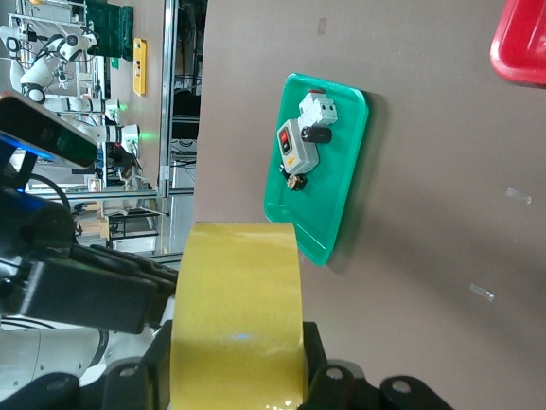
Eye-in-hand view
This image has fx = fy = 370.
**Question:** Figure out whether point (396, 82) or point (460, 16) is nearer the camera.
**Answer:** point (460, 16)

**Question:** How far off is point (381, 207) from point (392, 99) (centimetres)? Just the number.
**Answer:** 17.1

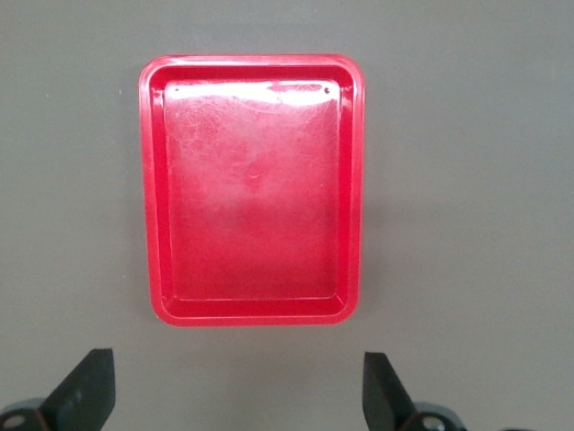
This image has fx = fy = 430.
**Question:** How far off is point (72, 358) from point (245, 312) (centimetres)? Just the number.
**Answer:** 25.3

